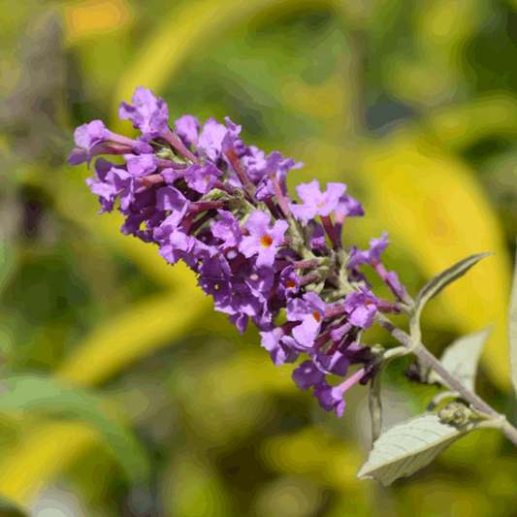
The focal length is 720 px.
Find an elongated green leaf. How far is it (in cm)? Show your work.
Position in the image: (408, 448)
Opposite edges: (357, 475), (470, 425)
Size in the image = sqrt((470 - 357)^2 + (475 - 425)^2) = 124 px
Physical size ≈ 2.4 cm
Distance from the camera = focal length * physical size / size in the image = 720 * 2.4 / 124 = 13.9 cm
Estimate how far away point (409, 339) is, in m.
0.148
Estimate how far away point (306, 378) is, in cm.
14.1
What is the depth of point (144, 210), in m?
0.141
